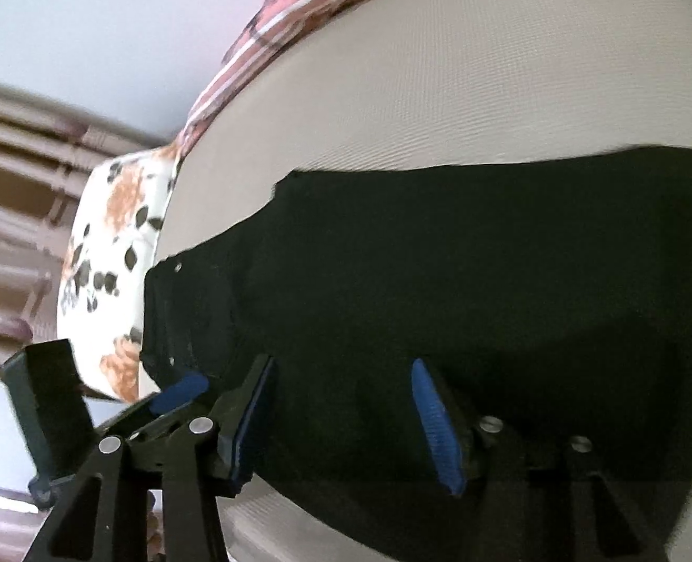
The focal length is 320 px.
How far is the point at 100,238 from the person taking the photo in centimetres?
61.5

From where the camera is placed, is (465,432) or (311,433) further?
(311,433)

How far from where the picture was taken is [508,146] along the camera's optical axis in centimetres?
14.4

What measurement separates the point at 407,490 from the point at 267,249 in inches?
7.31

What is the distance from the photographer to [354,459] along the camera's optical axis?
5.88 inches

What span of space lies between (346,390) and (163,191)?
65.6cm

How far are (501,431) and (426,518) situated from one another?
0.266 ft

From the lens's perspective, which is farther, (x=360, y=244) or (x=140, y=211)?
(x=140, y=211)

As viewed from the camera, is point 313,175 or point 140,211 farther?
point 140,211

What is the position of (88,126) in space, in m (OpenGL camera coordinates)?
(-0.855, 0.512, -0.739)

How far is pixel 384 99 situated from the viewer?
8.43 inches

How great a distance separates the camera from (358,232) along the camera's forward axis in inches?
7.14

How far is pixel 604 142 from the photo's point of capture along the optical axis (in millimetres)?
107

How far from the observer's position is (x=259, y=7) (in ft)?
1.441

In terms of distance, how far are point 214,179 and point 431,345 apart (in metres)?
0.390

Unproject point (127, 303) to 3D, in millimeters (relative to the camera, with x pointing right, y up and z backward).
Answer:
(-462, -48, -580)

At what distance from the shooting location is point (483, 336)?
0.122 m

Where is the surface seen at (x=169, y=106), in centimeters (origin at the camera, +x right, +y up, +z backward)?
(-52.1, 51.6, -76.3)

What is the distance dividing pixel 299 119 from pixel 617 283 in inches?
11.48

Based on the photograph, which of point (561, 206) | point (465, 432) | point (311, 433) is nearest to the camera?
point (465, 432)

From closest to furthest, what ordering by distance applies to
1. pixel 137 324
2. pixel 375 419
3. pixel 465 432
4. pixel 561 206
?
pixel 465 432 < pixel 561 206 < pixel 375 419 < pixel 137 324

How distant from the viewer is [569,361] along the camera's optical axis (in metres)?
0.096

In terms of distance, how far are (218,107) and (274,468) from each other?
56.2 centimetres
